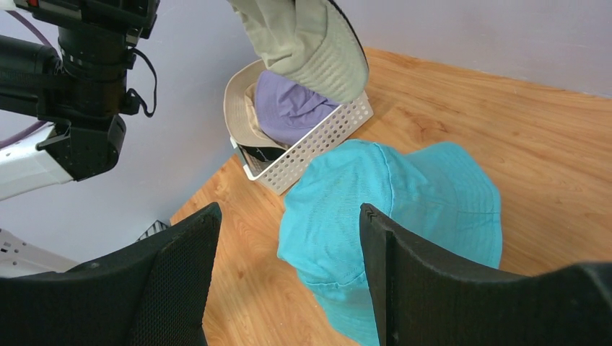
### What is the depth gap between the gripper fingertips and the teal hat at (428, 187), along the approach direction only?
8.2 centimetres

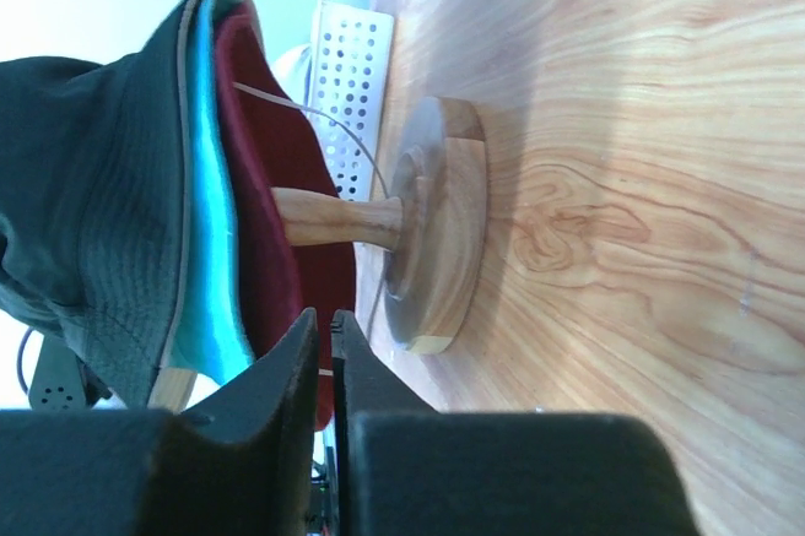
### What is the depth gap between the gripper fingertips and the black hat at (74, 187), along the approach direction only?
8.3 centimetres

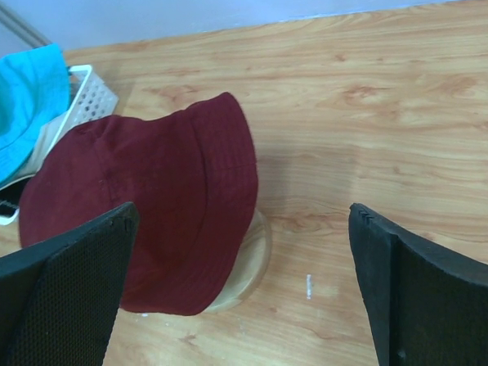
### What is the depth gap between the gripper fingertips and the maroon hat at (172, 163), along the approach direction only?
9.7 centimetres

